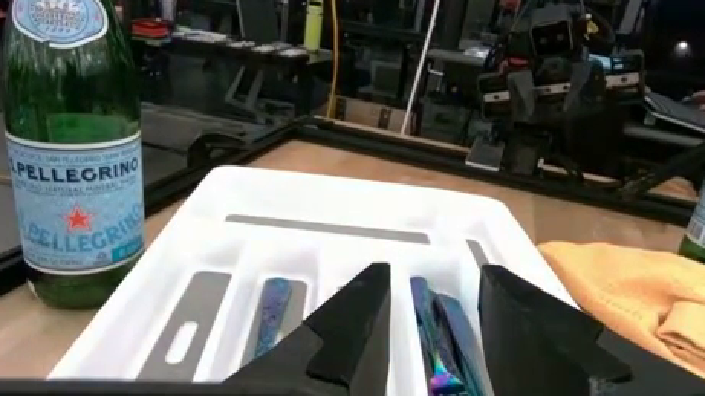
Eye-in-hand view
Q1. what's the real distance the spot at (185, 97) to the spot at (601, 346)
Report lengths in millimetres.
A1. About 3929 millimetres.

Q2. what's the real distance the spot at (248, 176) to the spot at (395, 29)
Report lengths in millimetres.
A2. About 3270 millimetres.

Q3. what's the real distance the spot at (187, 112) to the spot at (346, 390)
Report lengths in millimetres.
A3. About 4003 millimetres.

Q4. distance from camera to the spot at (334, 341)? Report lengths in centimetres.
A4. Estimated at 6.9 centimetres.

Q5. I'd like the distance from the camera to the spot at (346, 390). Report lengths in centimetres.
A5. About 5.7 centimetres from the camera.

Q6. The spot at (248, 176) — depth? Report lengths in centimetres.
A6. 51.6 centimetres from the camera.

